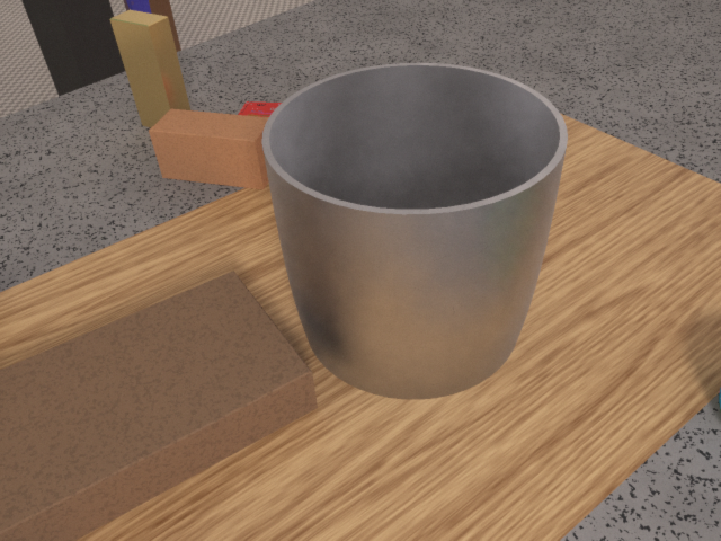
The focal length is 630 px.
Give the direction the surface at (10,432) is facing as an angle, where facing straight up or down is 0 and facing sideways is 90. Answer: 0 degrees
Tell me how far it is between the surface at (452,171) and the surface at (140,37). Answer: 317 millimetres
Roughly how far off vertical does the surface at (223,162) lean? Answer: 0 degrees
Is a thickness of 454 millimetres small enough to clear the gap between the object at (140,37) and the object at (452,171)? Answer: no
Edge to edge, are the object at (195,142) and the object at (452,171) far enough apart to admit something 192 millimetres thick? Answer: no
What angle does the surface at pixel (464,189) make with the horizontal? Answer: 86 degrees
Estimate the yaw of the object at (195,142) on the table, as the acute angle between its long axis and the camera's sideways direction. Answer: 15 degrees
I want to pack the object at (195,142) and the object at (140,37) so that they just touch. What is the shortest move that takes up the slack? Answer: 40 millimetres
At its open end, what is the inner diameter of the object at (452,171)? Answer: 146 millimetres
